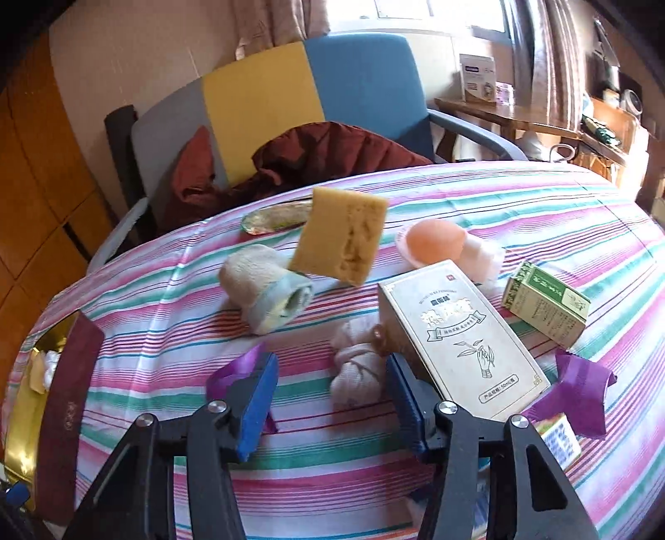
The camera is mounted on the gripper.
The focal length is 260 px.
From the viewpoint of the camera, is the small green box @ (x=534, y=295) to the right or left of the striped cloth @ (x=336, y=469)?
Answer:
right
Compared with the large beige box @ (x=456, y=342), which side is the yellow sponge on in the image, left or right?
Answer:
left
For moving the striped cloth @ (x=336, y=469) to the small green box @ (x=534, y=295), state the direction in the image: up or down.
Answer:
up
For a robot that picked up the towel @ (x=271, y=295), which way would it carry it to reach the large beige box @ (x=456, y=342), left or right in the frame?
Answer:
right
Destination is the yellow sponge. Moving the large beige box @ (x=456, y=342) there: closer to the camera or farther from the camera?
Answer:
farther
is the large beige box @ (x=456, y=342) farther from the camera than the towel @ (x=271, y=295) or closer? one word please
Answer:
closer
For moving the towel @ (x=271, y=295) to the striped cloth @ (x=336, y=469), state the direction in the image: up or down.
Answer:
down
